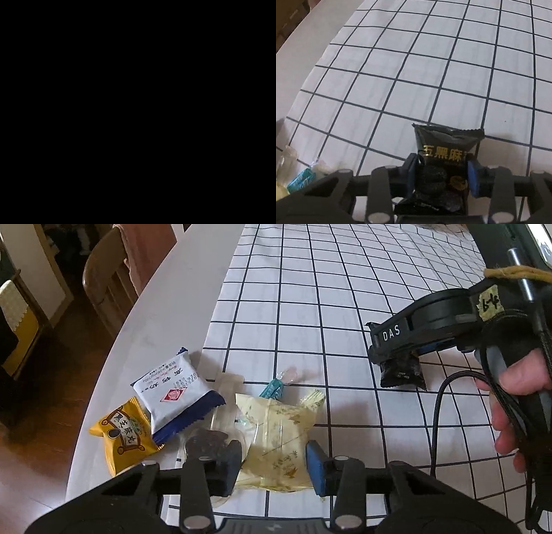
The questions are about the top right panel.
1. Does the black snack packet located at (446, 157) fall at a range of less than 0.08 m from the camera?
no
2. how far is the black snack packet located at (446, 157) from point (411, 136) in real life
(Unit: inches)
Around 2.5 in, point to point.
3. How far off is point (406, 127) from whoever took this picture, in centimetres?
The depth is 19.1 cm.
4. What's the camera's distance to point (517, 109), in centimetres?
Estimated at 18.1 cm.
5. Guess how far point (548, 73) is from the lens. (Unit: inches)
Its depth is about 7.6 in.
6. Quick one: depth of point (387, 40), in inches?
It's roughly 9.8 in from the lens.
